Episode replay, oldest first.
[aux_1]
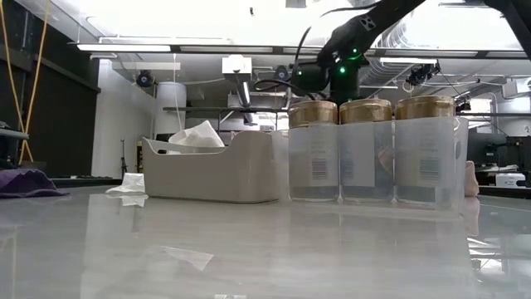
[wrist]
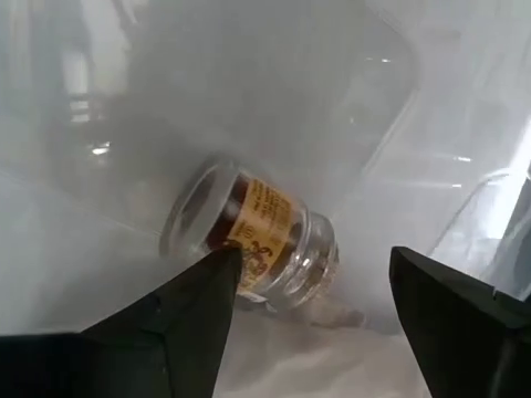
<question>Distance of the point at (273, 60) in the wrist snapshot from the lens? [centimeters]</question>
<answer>13 cm</answer>
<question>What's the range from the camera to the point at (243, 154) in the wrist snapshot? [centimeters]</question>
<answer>14 cm</answer>
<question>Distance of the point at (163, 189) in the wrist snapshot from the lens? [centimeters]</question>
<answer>14 cm</answer>
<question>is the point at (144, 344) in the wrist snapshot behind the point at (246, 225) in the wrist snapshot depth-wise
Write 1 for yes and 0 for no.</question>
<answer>0</answer>
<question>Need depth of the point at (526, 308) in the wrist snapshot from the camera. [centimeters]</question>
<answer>6 cm</answer>
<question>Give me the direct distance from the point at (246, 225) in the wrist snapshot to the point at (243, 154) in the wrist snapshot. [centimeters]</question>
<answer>4 cm</answer>
